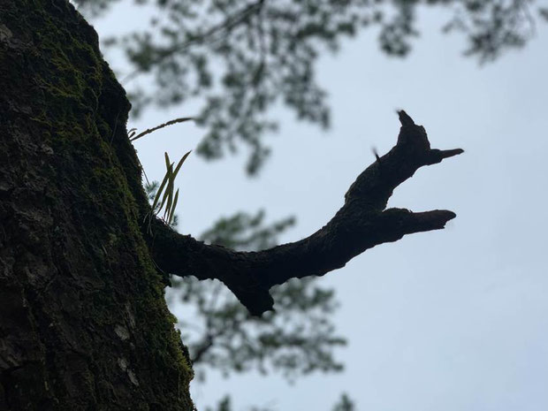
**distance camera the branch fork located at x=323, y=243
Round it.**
155 cm

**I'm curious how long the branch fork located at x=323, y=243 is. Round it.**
52 cm

